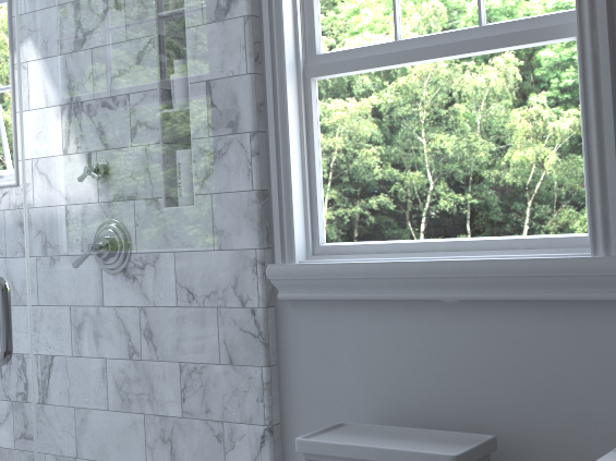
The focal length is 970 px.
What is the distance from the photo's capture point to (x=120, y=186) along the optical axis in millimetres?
5491

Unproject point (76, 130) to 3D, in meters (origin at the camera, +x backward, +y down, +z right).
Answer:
(-5.61, -0.57, -1.31)

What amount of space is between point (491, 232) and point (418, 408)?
40.0ft

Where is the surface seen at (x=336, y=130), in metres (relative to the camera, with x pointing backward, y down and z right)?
(-15.22, -1.58, 0.45)

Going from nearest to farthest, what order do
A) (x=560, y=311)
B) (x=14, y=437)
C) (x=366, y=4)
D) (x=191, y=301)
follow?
1. (x=560, y=311)
2. (x=14, y=437)
3. (x=191, y=301)
4. (x=366, y=4)

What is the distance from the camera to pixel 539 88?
14.4 meters

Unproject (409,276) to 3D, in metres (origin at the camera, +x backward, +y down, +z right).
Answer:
(-2.38, 0.11, 0.25)

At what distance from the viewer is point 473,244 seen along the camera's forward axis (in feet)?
7.75

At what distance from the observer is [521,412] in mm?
2258

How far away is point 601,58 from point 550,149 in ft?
41.1

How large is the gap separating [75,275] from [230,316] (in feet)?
2.76

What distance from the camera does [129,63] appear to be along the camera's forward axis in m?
5.86

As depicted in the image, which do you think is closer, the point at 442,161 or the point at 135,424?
the point at 135,424

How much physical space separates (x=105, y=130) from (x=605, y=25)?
4.01 meters

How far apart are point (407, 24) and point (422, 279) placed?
13408 mm

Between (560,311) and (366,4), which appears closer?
(560,311)

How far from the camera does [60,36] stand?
5.87 m

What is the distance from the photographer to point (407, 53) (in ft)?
8.06

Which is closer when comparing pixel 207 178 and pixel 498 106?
pixel 207 178

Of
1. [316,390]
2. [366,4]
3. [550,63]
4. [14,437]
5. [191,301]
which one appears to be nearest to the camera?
[316,390]

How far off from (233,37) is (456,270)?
421 centimetres

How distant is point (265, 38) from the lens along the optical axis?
2665 mm

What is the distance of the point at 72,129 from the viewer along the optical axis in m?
5.61
